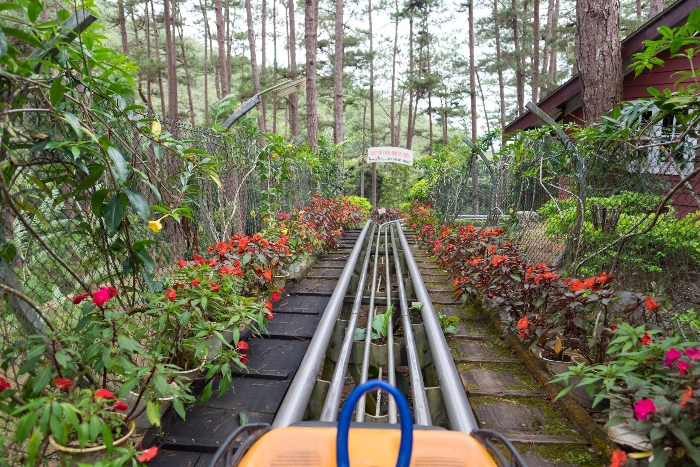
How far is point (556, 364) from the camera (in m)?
2.19
